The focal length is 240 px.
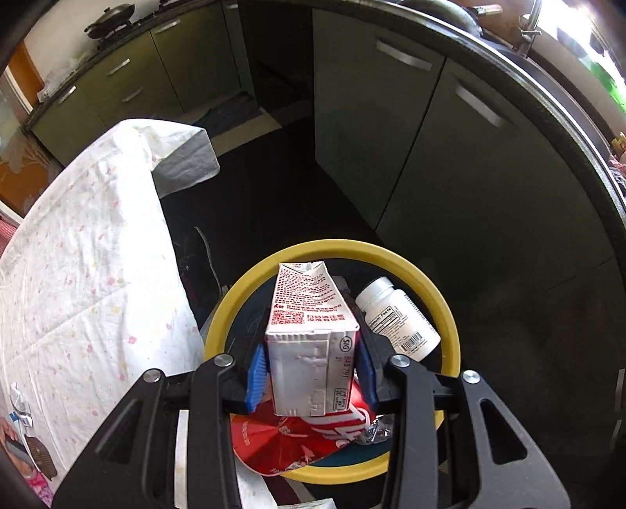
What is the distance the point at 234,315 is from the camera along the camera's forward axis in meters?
0.20

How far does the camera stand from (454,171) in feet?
1.25

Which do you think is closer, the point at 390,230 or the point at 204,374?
the point at 204,374

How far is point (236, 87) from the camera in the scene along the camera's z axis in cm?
120.2

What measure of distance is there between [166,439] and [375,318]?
6.94 inches

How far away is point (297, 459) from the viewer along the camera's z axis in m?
0.12

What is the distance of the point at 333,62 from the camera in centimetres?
46.5

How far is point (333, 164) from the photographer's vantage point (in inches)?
33.39

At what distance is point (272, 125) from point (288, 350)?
51.70 inches

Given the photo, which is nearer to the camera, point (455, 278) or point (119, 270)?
point (119, 270)

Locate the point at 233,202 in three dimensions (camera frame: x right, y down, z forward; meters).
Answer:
(-0.332, -0.234, 0.990)

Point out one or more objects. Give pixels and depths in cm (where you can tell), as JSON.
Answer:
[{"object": "yellow-rimmed trash bin", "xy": [442, 305], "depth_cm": 18.8}, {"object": "white pill bottle", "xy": [399, 317], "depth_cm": 18.4}, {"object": "table", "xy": [78, 250]}, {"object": "red wrapper", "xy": [297, 439], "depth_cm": 12.0}, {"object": "white milk carton", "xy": [309, 333], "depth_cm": 8.8}]

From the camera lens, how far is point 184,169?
0.38 m

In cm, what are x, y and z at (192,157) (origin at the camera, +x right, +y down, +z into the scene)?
(-21.6, -18.0, 37.7)

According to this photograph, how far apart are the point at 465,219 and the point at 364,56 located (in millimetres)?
410

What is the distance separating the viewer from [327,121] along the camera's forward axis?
0.69m

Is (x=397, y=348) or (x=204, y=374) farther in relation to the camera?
(x=397, y=348)

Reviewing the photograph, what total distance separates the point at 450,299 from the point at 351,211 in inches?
20.26
